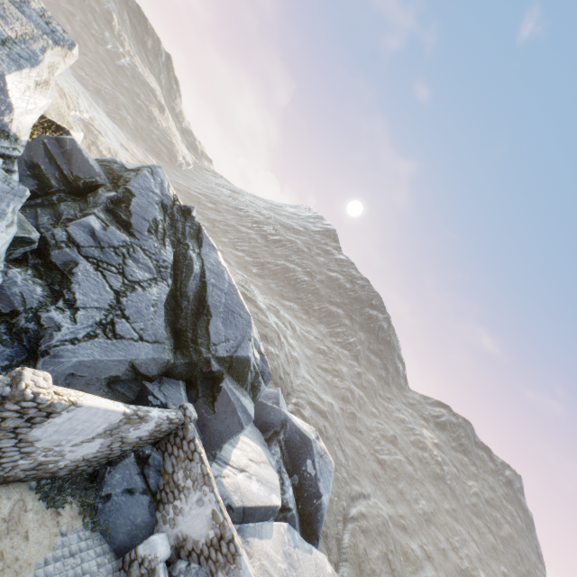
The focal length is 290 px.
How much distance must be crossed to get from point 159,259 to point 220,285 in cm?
355

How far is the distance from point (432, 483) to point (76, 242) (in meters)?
74.7

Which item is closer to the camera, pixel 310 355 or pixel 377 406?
pixel 310 355

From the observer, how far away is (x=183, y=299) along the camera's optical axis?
13.9 m

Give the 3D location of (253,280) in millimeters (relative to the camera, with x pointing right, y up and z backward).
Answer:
(-8963, 1979, -74500)

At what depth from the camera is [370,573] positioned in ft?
91.4

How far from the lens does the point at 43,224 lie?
36.3 ft

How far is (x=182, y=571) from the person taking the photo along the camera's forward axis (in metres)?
8.57

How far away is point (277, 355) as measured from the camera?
3800 cm

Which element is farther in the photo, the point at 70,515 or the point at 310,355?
the point at 310,355

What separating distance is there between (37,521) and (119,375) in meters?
4.05

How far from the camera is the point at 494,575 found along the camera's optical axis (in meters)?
53.3

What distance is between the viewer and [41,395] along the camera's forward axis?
18.4ft

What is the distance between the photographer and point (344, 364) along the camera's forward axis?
232 feet

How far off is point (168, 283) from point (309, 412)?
103 feet

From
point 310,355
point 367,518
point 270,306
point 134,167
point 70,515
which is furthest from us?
point 310,355

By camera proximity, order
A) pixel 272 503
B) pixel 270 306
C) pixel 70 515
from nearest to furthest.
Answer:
pixel 70 515, pixel 272 503, pixel 270 306

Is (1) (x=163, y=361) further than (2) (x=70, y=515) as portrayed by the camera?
Yes

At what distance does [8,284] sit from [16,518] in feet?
20.2

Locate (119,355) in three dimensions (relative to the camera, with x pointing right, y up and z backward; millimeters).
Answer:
(-5667, -2252, -9672)

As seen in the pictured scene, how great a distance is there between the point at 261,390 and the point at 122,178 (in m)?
14.2

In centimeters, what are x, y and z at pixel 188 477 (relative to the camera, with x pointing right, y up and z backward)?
(-339, -643, -982)

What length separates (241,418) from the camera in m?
13.0
